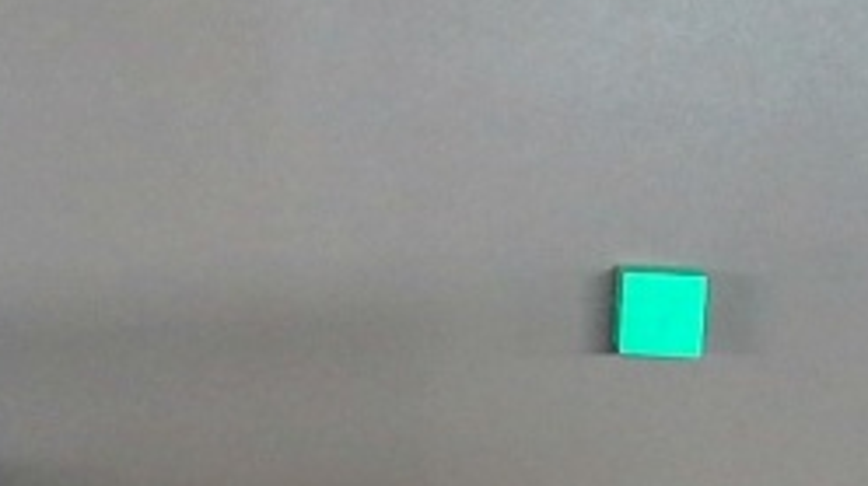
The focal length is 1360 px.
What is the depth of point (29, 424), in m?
0.628
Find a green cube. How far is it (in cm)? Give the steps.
Location: (656, 298)
Opposite edges: (658, 359), (663, 271)
Apparent span = √((663 − 658)² + (359 − 271)²) = 88 px
True span ≈ 3.7 cm
Distance = focal length × true span / apparent span = 1360 × 3.7 / 88 = 57.2 cm
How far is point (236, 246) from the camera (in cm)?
60.7
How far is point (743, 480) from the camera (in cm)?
61.6
